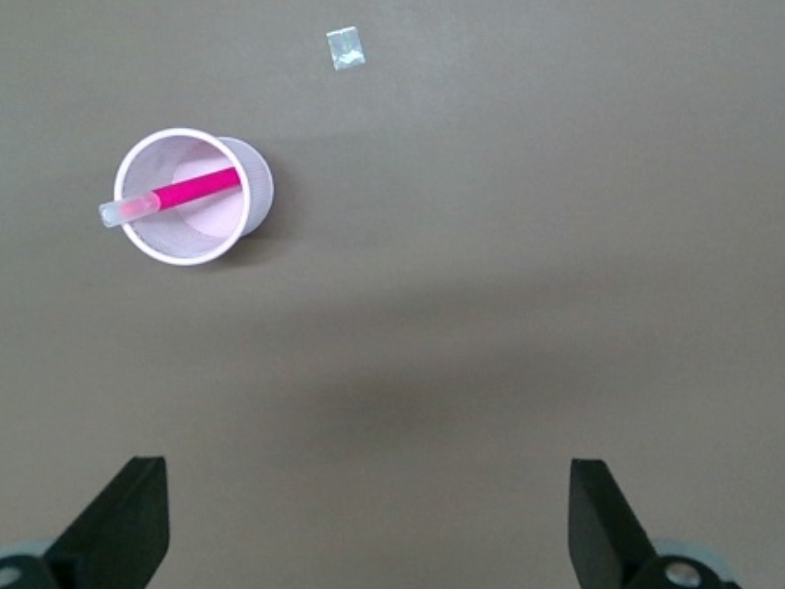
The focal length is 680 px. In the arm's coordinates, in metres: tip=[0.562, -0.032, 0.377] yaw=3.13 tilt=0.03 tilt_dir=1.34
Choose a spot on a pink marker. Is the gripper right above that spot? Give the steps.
Pink marker: at (125, 210)
Spot straight below the gripper: (405, 239)
Offset right in the picture ≈ -0.177 m
Offset up in the picture ≈ 0.038 m
Picture right, in the arm's axes = (cos(yaw), sin(yaw)) = (cos(3.13), sin(3.13)) = (-1.000, 0.012)
Picture up, in the arm's axes = (-sin(yaw), cos(yaw)) = (-0.012, -1.000)
Move = offset right × picture right + offset up × picture up = -0.177 × (-1.000, 0.012) + 0.038 × (-0.012, -1.000) = (0.177, -0.040) m
Target = tip + move = (0.562, -0.032) + (0.177, -0.040) = (0.739, -0.072) m
Length of the move = √(0.177² + (-0.040)²) = 0.181 m
Lined up (within 0.02 m)? 0.181 ≥ 0.02, so no
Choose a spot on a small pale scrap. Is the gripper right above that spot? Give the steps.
Small pale scrap: at (345, 41)
Spot straight below the gripper: (405, 239)
Offset right in the picture ≈ -0.044 m
Offset up in the picture ≈ 0.156 m
Picture right, in the arm's axes = (cos(yaw), sin(yaw)) = (cos(3.13), sin(3.13)) = (-1.000, 0.012)
Picture up, in the arm's axes = (-sin(yaw), cos(yaw)) = (-0.012, -1.000)
Move = offset right × picture right + offset up × picture up = -0.044 × (-1.000, 0.012) + 0.156 × (-0.012, -1.000) = (0.042, -0.157) m
Target = tip + move = (0.562, -0.032) + (0.042, -0.157) = (0.604, -0.189) m
Length of the move = √(0.042² + (-0.157)²) = 0.163 m
Lined up (within 0.02 m)? 0.163 ≥ 0.02, so no
